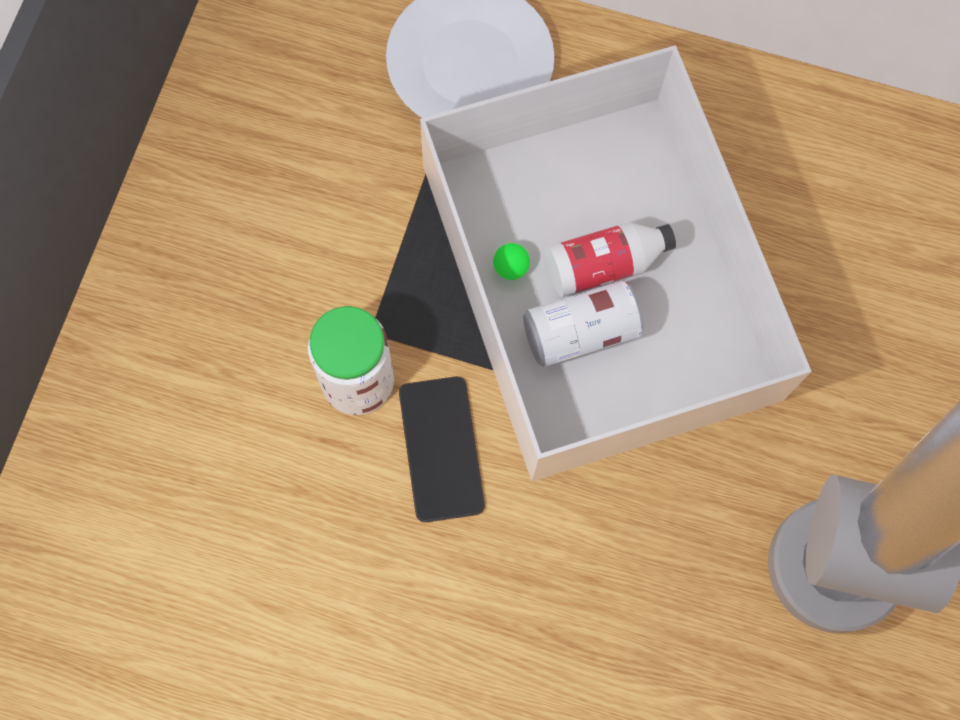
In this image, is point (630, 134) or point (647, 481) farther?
point (630, 134)

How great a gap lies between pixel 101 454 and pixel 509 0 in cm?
72.5

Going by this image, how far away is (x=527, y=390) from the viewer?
1435 mm

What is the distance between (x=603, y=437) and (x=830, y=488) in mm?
228

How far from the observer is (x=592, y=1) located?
2596 millimetres

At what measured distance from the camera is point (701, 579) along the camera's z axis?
1381mm

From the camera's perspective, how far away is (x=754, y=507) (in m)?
1.405

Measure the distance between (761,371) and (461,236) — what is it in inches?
14.88

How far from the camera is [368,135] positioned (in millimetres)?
1525

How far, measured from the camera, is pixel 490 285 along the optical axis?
1470mm

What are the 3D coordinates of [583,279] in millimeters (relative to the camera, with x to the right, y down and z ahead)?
(115, -90, 1424)

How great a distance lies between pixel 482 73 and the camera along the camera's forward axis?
60.85 inches

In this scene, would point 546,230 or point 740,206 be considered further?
point 546,230

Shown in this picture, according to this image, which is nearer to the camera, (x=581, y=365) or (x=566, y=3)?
(x=581, y=365)

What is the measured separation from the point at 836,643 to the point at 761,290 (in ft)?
1.268

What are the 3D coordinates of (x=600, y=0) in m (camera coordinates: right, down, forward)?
(0.245, -0.732, 2.597)

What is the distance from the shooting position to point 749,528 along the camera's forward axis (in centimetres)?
139.8
